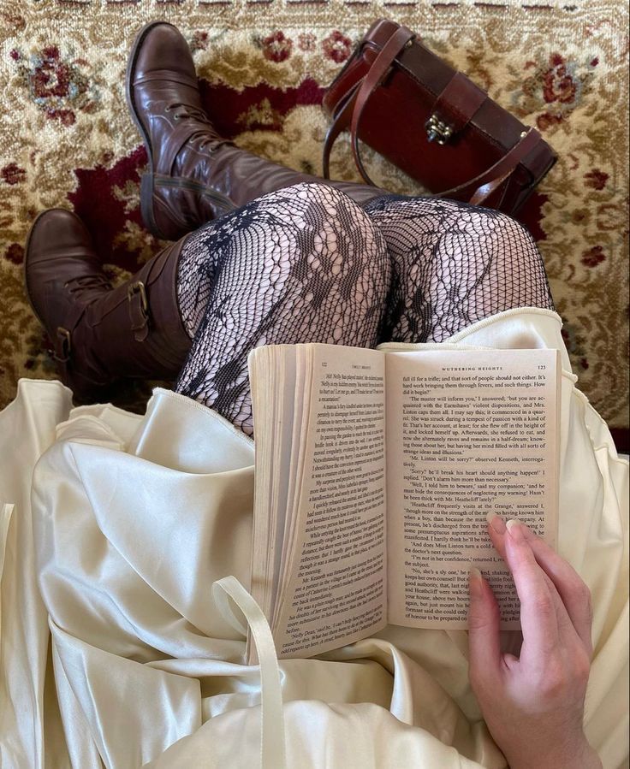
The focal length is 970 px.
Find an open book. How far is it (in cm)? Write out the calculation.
Pixel: (393, 482)
Endpoints: (257, 598), (555, 351)
Apparent size = sqrt((555 - 257)^2 + (598 - 351)^2) = 387 px
True size ≈ 25.8 cm
Depth = focal length * true size / apparent size = 970 * 25.8 / 387 = 64.7 cm
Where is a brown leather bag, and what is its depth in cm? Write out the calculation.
Pixel: (432, 123)
Endpoints: (343, 68), (535, 185)
Apparent size = sqrt((535 - 343)^2 + (185 - 68)^2) = 225 px
True size ≈ 19.5 cm
Depth = focal length * true size / apparent size = 970 * 19.5 / 225 = 84.1 cm
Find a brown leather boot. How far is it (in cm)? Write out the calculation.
Pixel: (193, 144)
Endpoints: (129, 60), (242, 204)
Apparent size = sqrt((242 - 129)^2 + (204 - 60)^2) = 183 px
True size ≈ 16.5 cm
Depth = focal length * true size / apparent size = 970 * 16.5 / 183 = 87.5 cm
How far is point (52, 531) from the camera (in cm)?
64.5
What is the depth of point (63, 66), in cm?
88.2
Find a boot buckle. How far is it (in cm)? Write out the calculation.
Pixel: (139, 310)
Endpoints: (136, 281), (140, 341)
Apparent size = sqrt((140 - 136)^2 + (341 - 281)^2) = 60 px
True size ≈ 4.9 cm
Depth = focal length * true size / apparent size = 970 * 4.9 / 60 = 79.2 cm
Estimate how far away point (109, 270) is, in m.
0.921
